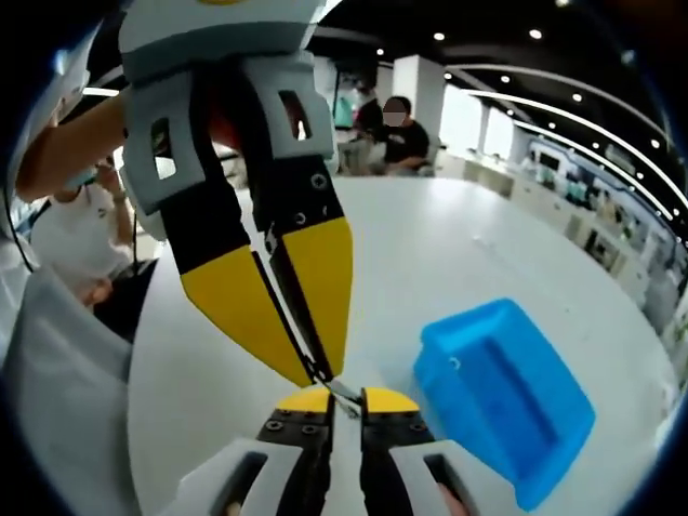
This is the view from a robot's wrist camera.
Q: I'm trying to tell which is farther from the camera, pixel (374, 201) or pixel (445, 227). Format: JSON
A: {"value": "pixel (374, 201)"}
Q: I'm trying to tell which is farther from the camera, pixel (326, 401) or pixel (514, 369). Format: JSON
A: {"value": "pixel (514, 369)"}
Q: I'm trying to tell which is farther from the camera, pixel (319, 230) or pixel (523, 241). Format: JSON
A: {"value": "pixel (523, 241)"}
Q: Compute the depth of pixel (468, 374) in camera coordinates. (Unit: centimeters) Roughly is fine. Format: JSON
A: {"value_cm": 18}
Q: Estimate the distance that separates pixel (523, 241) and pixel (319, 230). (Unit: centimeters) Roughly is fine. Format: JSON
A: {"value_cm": 59}
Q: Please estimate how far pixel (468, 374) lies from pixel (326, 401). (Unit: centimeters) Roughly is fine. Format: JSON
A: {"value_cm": 17}
